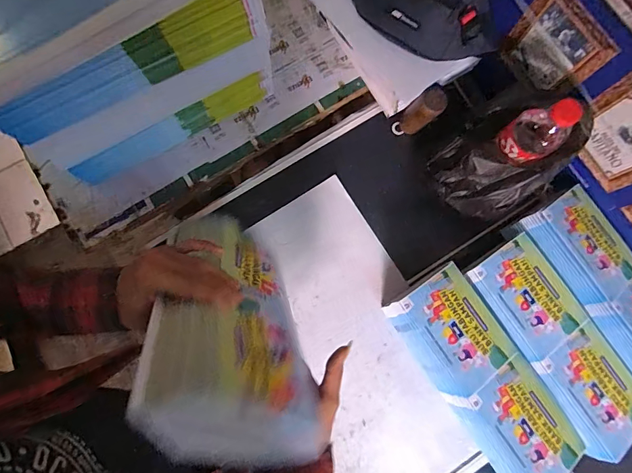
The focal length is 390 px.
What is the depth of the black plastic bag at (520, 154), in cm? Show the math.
Edges: (447, 204), (578, 99)
Physical span: about 23.7 cm
Span in pixels = sqrt((578 - 447)^2 + (204 - 99)^2) = 168 px
Depth = focal length * physical span / span in pixels = 390 * 23.7 / 168 = 55.0 cm
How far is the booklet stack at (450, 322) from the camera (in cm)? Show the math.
Edges: (414, 288), (484, 385)
Physical span: about 17.6 cm
Span in pixels = sqrt((484 - 414)^2 + (385 - 288)^2) = 120 px
Depth = focal length * physical span / span in pixels = 390 * 17.6 / 120 = 57.2 cm
